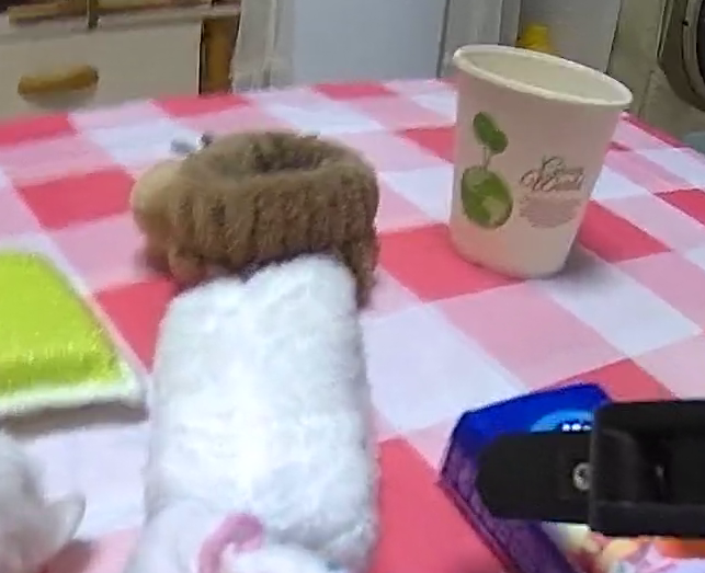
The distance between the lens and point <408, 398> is 9.5 inches.
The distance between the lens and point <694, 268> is 14.2 inches.
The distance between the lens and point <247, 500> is 5.9 inches.
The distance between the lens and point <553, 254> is 12.5 inches.
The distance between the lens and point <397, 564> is 7.2 inches.
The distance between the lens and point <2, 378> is 7.8 inches.
